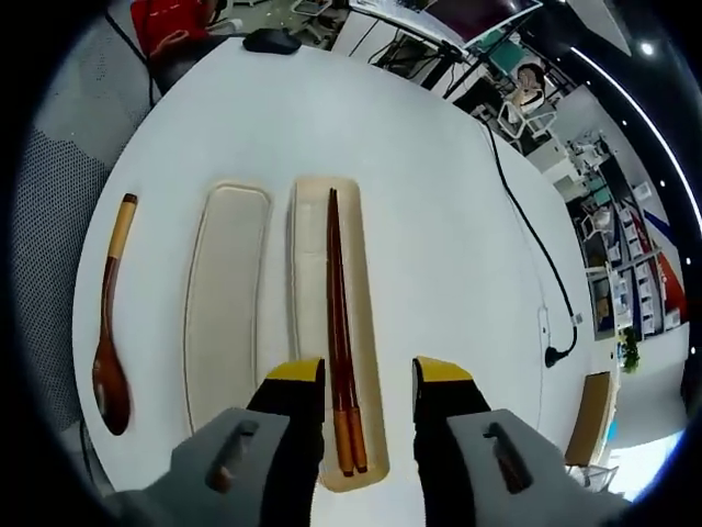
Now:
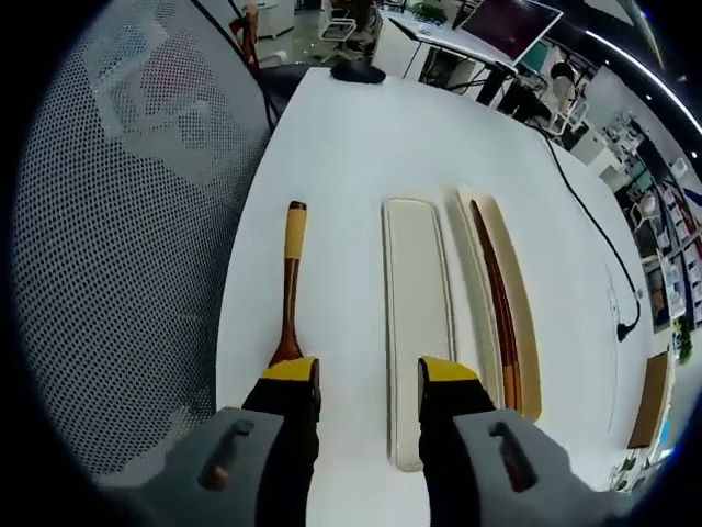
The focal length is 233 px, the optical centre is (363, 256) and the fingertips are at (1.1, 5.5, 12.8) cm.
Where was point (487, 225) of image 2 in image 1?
[341, 221]
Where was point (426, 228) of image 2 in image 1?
[251, 222]
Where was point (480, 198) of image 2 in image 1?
[342, 186]
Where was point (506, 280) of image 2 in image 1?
[350, 296]
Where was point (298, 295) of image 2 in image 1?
[115, 299]
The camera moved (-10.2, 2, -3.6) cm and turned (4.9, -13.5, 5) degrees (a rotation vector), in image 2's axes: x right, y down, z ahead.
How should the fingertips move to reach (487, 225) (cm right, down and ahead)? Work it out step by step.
Same point in image 1: (341, 221)
Lens distortion: too large to triangulate
Depth by eye ≈ 22.0 cm
Right of the camera ≈ 13.1 cm
Down from the camera ≈ -3.3 cm
From the fingertips = (right, down, depth) - fingertips = (13.1, -3.3, 22.0) - (1.1, 5.5, 12.8) = (12.0, -8.8, 9.2) cm
Is that point where the fingertips would close? no
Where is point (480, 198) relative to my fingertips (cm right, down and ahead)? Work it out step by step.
Same point in image 1: (342, 186)
Lens distortion: too large to triangulate
Depth by eye ≈ 22.4 cm
Right of the camera ≈ 12.7 cm
Down from the camera ≈ -6.4 cm
From the fingertips = (right, down, depth) - fingertips = (12.7, -6.4, 22.4) - (1.1, 5.5, 12.8) = (11.6, -11.9, 9.6) cm
Is that point where the fingertips would close? no
